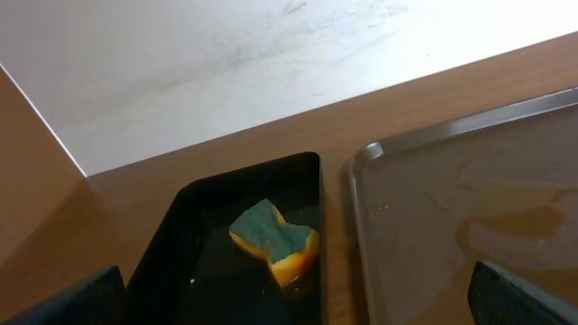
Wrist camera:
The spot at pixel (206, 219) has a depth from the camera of 0.45 meters.
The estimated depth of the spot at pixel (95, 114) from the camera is 0.69 meters.
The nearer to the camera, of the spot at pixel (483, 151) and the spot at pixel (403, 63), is the spot at pixel (483, 151).
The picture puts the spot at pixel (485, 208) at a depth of 0.31 meters.
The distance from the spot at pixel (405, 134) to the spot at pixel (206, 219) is 0.27 meters.
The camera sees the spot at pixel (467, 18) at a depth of 0.54 meters.
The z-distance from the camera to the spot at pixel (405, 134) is 0.43 meters.
